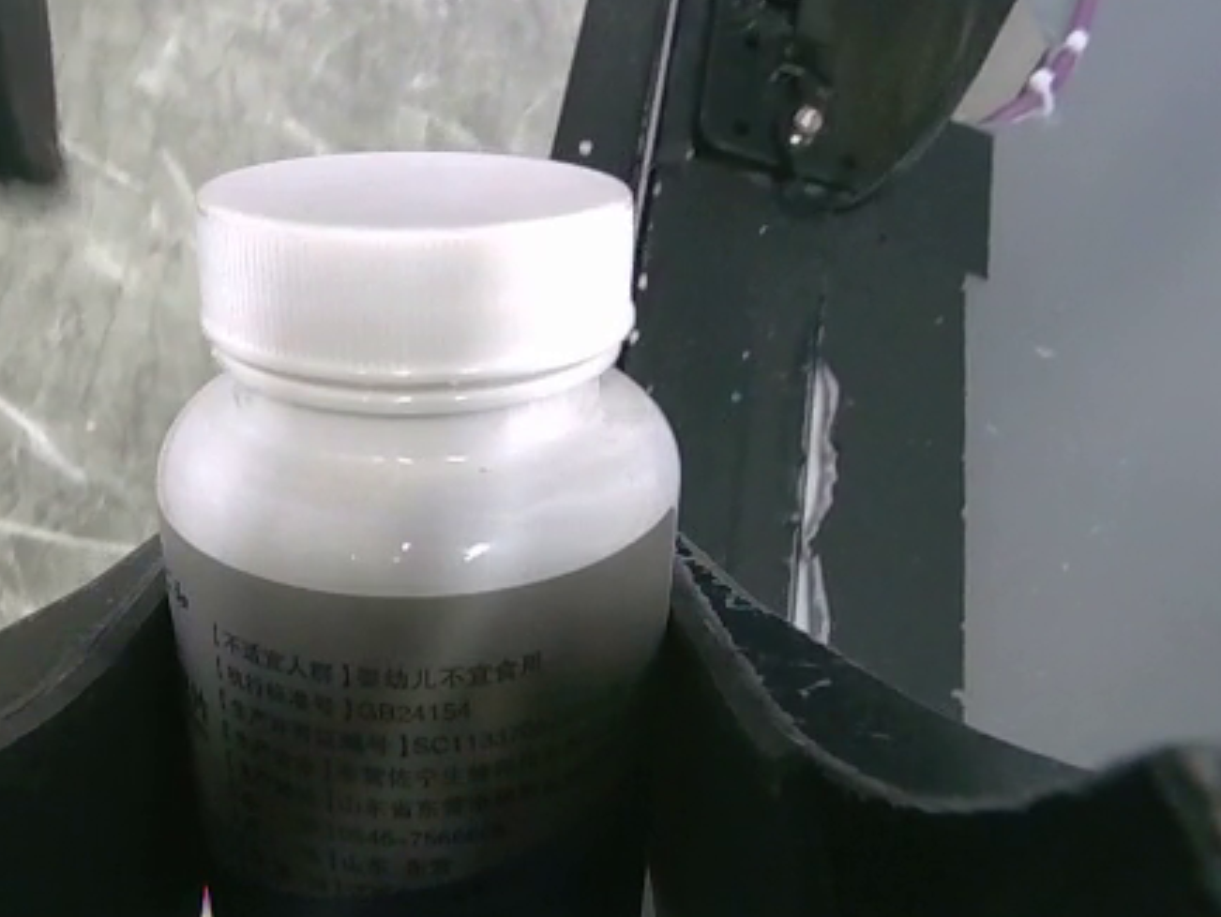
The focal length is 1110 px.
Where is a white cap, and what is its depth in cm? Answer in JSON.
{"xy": [361, 268], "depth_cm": 8.1}
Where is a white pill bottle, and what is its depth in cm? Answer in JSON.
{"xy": [417, 488], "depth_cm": 8.6}
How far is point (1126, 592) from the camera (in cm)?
34.4
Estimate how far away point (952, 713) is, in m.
0.316
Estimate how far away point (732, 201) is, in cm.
37.3
